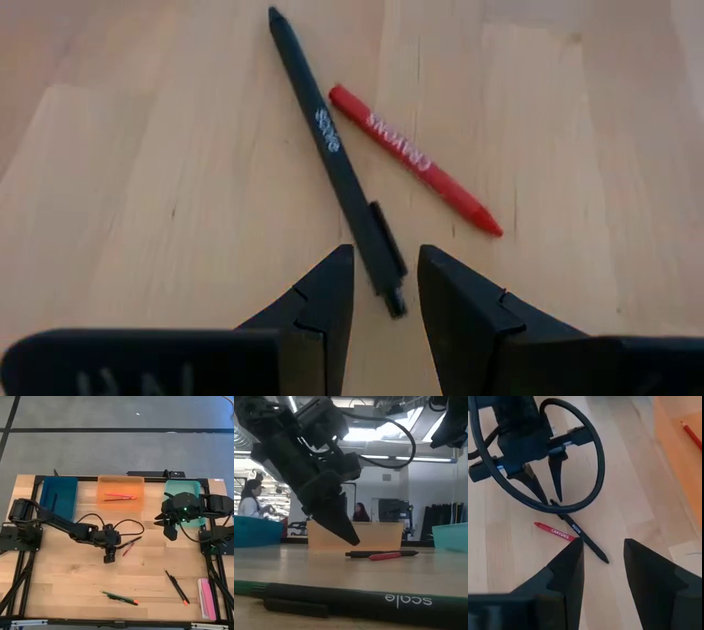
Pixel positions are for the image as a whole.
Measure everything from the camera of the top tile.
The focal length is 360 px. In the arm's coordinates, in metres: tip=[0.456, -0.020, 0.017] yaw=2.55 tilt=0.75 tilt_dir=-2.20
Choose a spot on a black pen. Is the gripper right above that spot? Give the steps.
Black pen: at (329, 144)
Going straight down, the gripper lands at: (383, 272)
Offset right in the image ≈ -0.020 m
Offset up in the image ≈ 0.049 m
Image right, in the arm's axes = (cos(yaw), sin(yaw)) = (cos(2.55), sin(2.55)) = (-0.830, 0.558)
Image up, in the arm's axes = (-sin(yaw), cos(yaw)) = (-0.558, -0.830)
Move = offset right × image right + offset up × image up = -0.020 × (-0.830, 0.558) + 0.049 × (-0.558, -0.830) = (-0.011, -0.052) m
Goal = tip + move = (0.456, -0.020) + (-0.011, -0.052) = (0.445, -0.072) m
Length of the move = √((-0.011)² + (-0.052)²) = 0.053 m
Lined up (within 0.02 m)? 0.053 ≥ 0.02, so no
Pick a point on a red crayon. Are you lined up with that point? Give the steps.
Red crayon: at (412, 159)
Going straight down, the gripper lands at: (383, 272)
Offset right in the image ≈ 0.012 m
Offset up in the image ≈ 0.044 m
Image right, in the arm's axes = (cos(yaw), sin(yaw)) = (cos(2.55), sin(2.55)) = (-0.830, 0.558)
Image up, in the arm's axes = (-sin(yaw), cos(yaw)) = (-0.558, -0.830)
Move = offset right × image right + offset up × image up = 0.012 × (-0.830, 0.558) + 0.044 × (-0.558, -0.830) = (-0.035, -0.030) m
Goal = tip + move = (0.456, -0.020) + (-0.035, -0.030) = (0.421, -0.050) m
Length of the move = √((-0.035)² + (-0.030)²) = 0.046 m
Lined up (within 0.02 m)? 0.046 ≥ 0.02, so no
